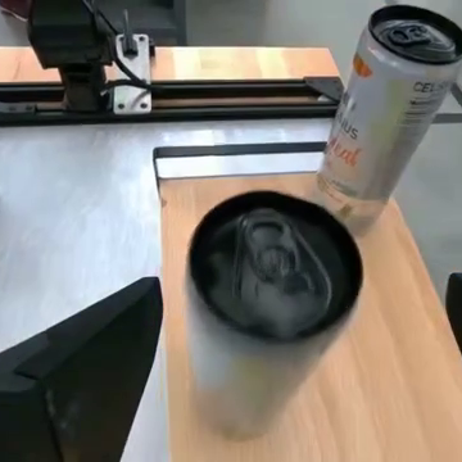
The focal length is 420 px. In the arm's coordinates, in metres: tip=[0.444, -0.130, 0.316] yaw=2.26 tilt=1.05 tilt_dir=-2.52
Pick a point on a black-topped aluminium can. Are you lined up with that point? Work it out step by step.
Black-topped aluminium can: at (412, 46)
Going straight down, the gripper lands at: (293, 327)
Offset right in the picture ≈ 0.069 m
Offset up in the picture ≈ 0.158 m
Picture right, in the arm's axes = (cos(yaw), sin(yaw)) = (cos(2.26), sin(2.26)) = (-0.636, 0.772)
Picture up, in the arm's axes = (-sin(yaw), cos(yaw)) = (-0.772, -0.636)
Move = offset right × picture right + offset up × picture up = 0.069 × (-0.636, 0.772) + 0.158 × (-0.772, -0.636) = (-0.166, -0.047) m
Target = tip + move = (0.444, -0.130) + (-0.166, -0.047) = (0.278, -0.177) m
Length of the move = √((-0.166)² + (-0.047)²) = 0.173 m
Lined up (within 0.02 m)? 0.173 ≥ 0.02, so no
